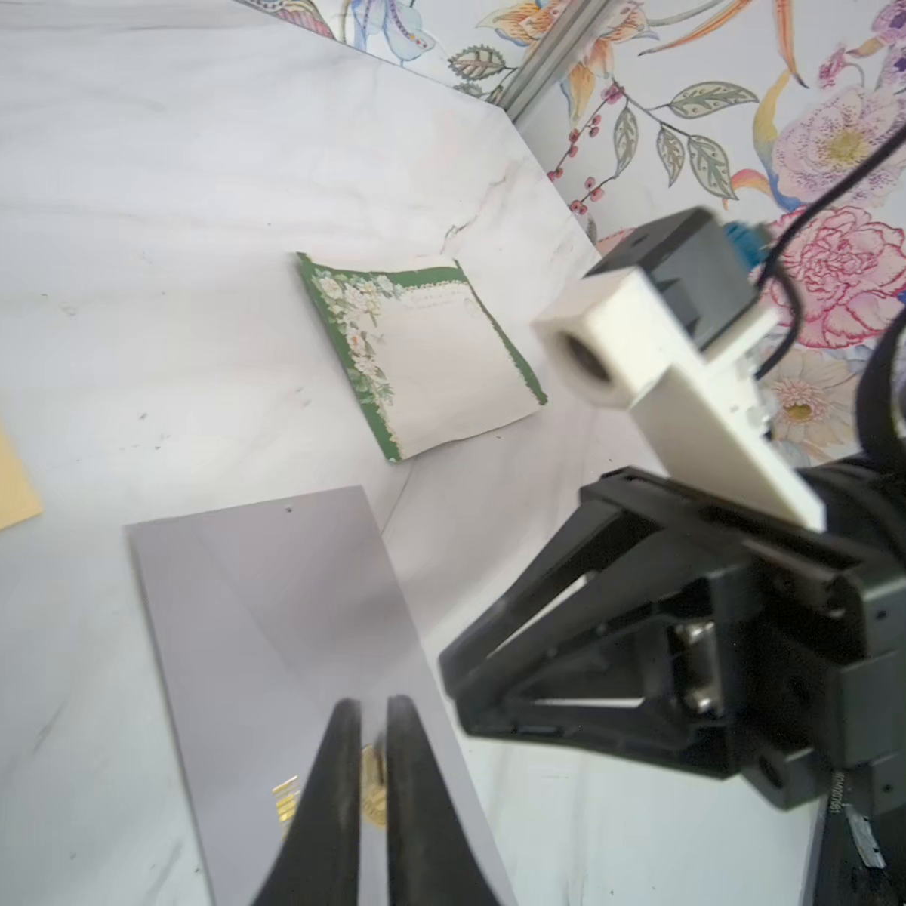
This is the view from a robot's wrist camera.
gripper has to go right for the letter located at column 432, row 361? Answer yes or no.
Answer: Yes.
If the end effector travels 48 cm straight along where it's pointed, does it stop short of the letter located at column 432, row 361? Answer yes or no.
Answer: No.
